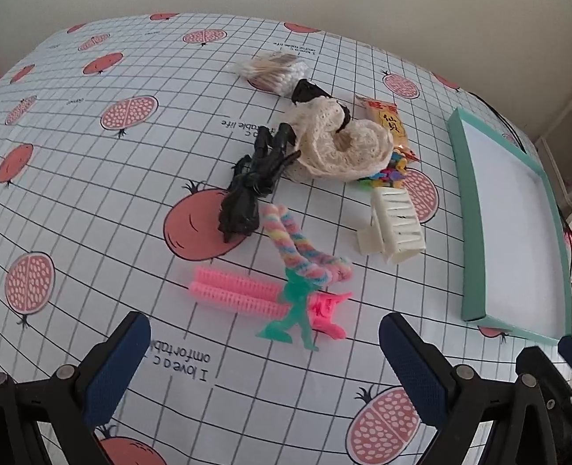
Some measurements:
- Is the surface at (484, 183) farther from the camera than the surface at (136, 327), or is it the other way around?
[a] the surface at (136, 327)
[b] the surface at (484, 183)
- b
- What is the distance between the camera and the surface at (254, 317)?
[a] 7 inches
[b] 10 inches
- a
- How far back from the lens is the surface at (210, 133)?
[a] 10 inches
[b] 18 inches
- a
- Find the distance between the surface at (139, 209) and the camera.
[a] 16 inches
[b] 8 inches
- b
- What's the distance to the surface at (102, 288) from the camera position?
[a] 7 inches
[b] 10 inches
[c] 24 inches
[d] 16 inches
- a
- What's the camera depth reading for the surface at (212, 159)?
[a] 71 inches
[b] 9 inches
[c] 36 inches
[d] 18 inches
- b
